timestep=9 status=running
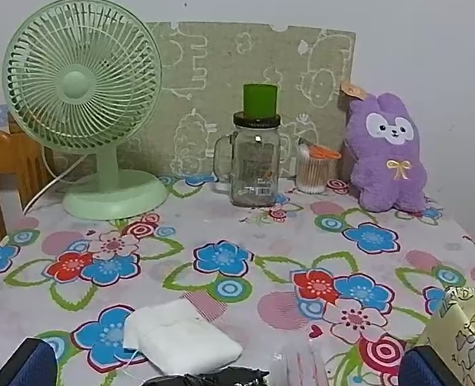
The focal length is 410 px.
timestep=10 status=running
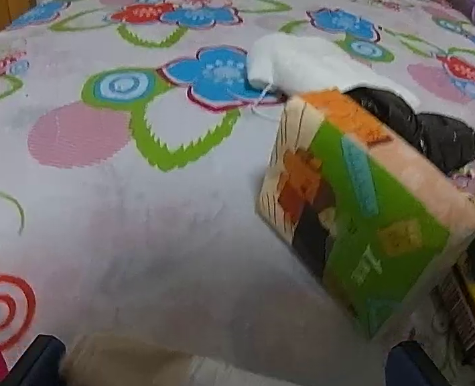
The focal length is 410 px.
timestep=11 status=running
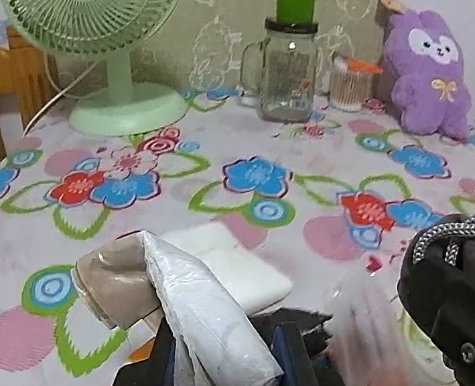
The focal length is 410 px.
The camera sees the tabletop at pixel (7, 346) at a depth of twenty-four centimetres.
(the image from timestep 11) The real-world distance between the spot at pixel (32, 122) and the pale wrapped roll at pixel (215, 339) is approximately fifty-seven centimetres.
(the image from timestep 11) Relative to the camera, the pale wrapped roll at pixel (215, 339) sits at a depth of ten centimetres.
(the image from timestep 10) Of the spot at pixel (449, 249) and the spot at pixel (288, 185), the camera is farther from the spot at pixel (288, 185).
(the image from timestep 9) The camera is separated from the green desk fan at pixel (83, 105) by fifty centimetres.
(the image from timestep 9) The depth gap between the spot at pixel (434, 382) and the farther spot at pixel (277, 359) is twenty-six centimetres.
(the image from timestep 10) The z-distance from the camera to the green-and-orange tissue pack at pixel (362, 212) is twelve centimetres.
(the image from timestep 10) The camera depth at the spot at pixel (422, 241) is ten centimetres.
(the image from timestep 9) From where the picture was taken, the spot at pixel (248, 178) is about sixty-four centimetres away.
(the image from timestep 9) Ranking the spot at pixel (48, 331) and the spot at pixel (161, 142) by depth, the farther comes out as the spot at pixel (161, 142).
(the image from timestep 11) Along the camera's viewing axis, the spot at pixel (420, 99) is fifty-six centimetres out.
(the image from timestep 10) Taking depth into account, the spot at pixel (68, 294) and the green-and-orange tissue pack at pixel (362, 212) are ten centimetres apart.
